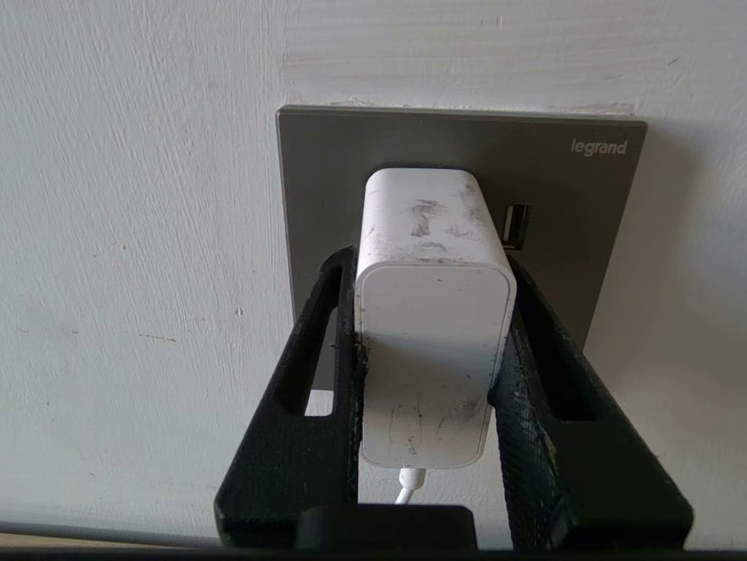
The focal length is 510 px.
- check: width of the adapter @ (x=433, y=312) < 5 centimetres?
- yes
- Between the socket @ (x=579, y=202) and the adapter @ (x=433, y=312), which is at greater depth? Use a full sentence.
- Comparing how far the socket @ (x=579, y=202) and the adapter @ (x=433, y=312) are from the camera, the farther is the socket.
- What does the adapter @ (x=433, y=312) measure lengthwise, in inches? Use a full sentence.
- Physically, the adapter @ (x=433, y=312) is about 2.8 inches in length.
